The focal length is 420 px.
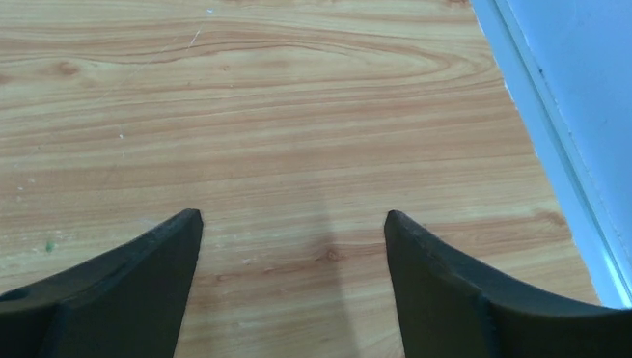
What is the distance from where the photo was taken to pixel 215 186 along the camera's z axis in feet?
0.648

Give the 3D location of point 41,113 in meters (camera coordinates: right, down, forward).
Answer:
(-0.128, -0.031, 0.189)

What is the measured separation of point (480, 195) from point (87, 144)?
0.206 meters

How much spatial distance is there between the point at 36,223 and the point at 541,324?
190mm

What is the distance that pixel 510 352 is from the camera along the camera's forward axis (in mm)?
50

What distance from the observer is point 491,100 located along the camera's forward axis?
10.48 inches

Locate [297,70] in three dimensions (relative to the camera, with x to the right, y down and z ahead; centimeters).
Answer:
(-1.1, -6.2, 23.5)

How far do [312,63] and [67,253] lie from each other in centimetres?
15.8

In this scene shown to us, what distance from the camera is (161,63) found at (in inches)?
8.46

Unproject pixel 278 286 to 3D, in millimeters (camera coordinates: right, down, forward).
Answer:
(-17, 48, 188)

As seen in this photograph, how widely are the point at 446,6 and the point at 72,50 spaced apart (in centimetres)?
23.8

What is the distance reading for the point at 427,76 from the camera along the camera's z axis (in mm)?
260

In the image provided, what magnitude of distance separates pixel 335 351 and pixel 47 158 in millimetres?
154

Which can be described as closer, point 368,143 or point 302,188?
point 302,188

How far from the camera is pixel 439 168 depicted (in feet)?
0.773

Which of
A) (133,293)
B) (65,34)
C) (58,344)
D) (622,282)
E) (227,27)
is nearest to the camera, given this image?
(58,344)

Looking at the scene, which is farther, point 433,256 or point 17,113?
point 17,113

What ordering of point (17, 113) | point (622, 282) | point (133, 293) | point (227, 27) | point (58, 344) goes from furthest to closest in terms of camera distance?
1. point (622, 282)
2. point (227, 27)
3. point (17, 113)
4. point (133, 293)
5. point (58, 344)

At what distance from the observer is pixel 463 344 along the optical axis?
2.13 inches

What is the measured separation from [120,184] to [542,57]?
0.344 meters

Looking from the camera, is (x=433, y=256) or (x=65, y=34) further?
(x=65, y=34)

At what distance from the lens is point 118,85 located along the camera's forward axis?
204 mm

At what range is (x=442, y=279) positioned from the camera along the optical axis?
0.084m
